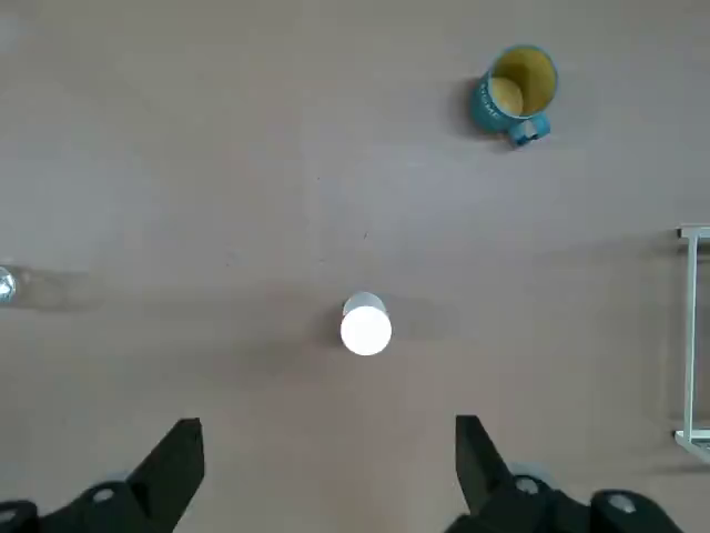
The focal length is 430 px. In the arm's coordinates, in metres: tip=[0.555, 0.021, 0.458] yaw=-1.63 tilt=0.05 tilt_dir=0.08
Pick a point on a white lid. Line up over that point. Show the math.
White lid: at (366, 328)
Going straight down, the gripper lands at: (353, 284)
Error right in the image: about 0.016 m
Error up in the image: about -0.032 m
Image right, in the arm's axes = (cos(yaw), sin(yaw)) = (cos(-1.63), sin(-1.63)) = (-0.059, -0.998)
Image up, in the arm's axes = (-sin(yaw), cos(yaw)) = (0.998, -0.059)
Move = error right * image right + error up * image up = 0.016 * (-0.059, -0.998) + (-0.032) * (0.998, -0.059) = (-0.033, -0.014) m
New position = tip + move = (0.555, 0.021) + (-0.033, -0.014) = (0.522, 0.007) m
Length of the move = sqrt((-0.033)^2 + (-0.014)^2) = 0.036 m
Lined up to begin with (within 0.02 m)? 0.036 >= 0.02, so no
